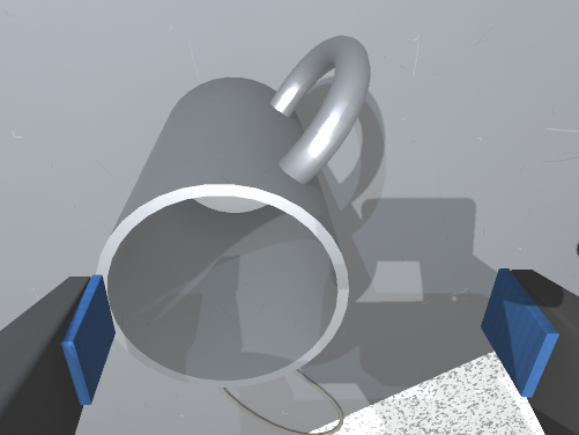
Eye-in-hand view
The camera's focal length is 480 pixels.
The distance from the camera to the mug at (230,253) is 20.6 centimeters.
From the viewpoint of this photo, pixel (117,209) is 23.9 centimeters away.
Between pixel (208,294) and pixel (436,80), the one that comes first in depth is pixel (208,294).
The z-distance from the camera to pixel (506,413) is 33.3 centimeters.
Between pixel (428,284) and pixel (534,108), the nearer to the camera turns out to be pixel (534,108).
